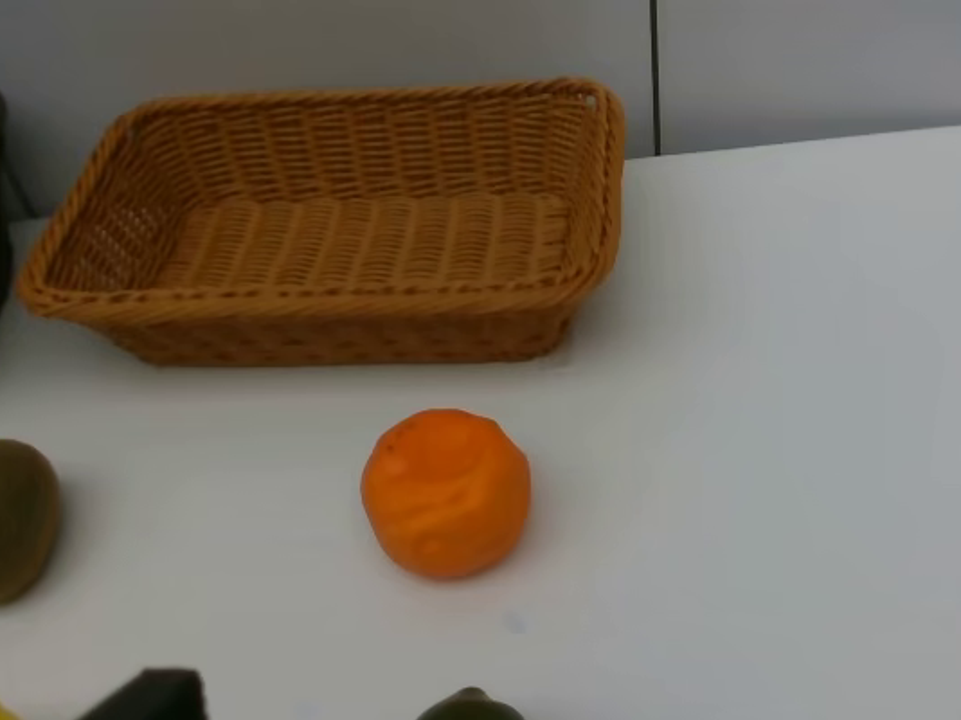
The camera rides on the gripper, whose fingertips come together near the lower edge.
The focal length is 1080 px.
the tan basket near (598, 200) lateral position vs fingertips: right by 21 mm
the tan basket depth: 533 mm
